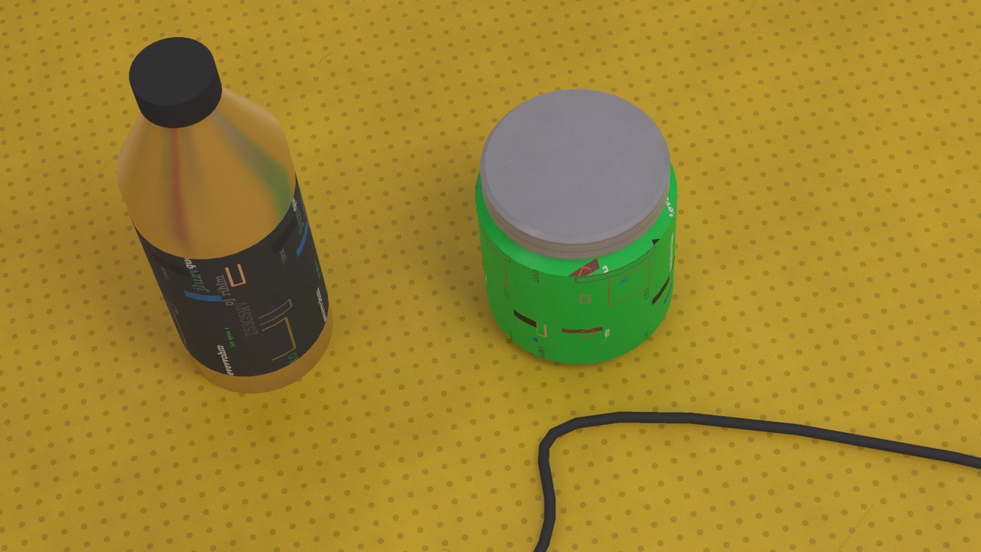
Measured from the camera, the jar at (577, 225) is 0.677 m away.
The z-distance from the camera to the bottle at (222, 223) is 0.652 m.
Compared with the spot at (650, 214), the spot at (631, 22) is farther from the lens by 0.167 m.
